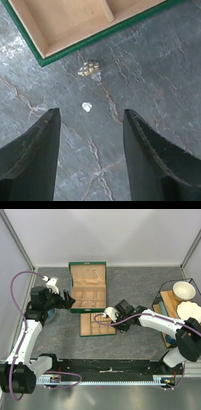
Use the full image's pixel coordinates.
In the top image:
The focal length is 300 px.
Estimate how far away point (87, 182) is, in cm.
22.5
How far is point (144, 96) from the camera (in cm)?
19.5
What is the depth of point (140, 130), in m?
0.112
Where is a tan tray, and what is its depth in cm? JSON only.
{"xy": [54, 6], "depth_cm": 16.7}
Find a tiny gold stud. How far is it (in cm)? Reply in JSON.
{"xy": [89, 69], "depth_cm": 18.0}
